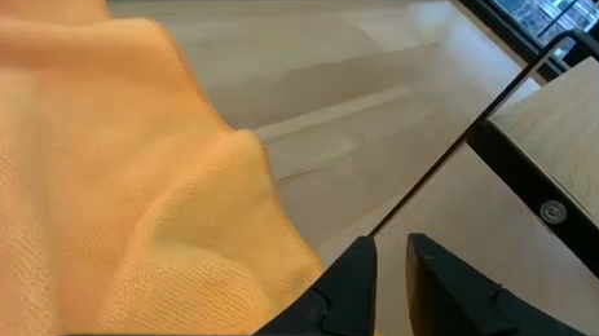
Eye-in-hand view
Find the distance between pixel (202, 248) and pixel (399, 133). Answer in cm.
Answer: 23.0 cm.
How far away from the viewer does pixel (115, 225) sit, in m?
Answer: 0.217 m.
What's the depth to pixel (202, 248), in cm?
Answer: 21.8 cm.
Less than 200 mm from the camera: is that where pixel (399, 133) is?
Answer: No.
